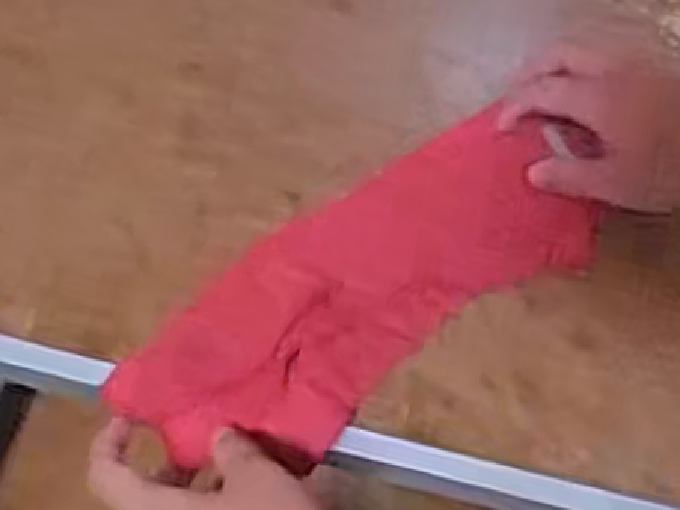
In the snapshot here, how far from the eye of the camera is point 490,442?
55.2 cm

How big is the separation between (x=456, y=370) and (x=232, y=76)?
0.231 meters

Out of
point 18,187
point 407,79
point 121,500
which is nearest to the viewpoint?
point 121,500

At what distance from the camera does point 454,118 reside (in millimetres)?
667

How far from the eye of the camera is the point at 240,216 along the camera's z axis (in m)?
0.622

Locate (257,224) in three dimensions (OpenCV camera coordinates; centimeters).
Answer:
(-4.5, -1.7, 62.1)

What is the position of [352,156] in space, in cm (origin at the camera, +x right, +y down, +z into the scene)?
(0.7, -5.5, 64.2)

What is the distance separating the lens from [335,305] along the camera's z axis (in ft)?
1.884

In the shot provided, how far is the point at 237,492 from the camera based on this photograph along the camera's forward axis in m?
0.467

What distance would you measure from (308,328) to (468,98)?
194 mm

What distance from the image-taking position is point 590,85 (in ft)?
1.903

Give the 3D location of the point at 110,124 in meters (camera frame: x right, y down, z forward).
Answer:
(-0.131, -0.074, 0.652)

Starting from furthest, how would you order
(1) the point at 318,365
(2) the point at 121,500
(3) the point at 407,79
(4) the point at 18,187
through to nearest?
(3) the point at 407,79
(4) the point at 18,187
(1) the point at 318,365
(2) the point at 121,500

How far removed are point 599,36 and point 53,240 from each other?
355 millimetres

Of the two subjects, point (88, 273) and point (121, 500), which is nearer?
point (121, 500)

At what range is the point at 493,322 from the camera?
586mm

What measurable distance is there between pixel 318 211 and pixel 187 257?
0.241ft

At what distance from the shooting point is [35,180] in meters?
0.626

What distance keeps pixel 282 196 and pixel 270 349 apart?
0.345ft

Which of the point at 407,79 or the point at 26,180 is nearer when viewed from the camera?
the point at 26,180

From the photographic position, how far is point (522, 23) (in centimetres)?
72.4

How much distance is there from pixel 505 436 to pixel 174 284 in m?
0.184

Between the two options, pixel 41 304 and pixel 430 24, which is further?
pixel 430 24
